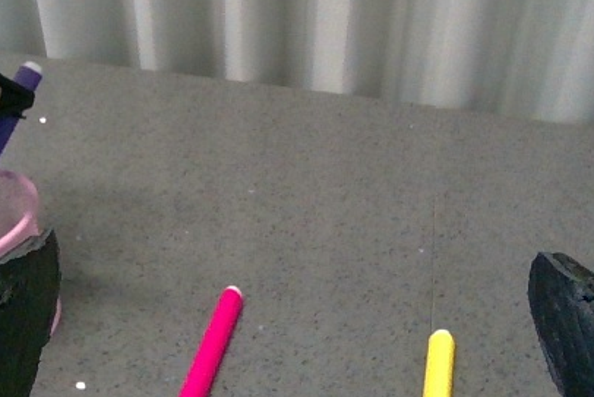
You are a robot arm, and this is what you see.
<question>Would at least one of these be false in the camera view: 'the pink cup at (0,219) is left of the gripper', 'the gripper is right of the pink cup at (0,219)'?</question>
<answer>No.</answer>
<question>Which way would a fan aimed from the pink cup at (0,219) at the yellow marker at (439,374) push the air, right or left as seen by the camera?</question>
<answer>Right.</answer>
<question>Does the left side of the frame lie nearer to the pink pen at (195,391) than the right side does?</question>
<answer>Yes.</answer>
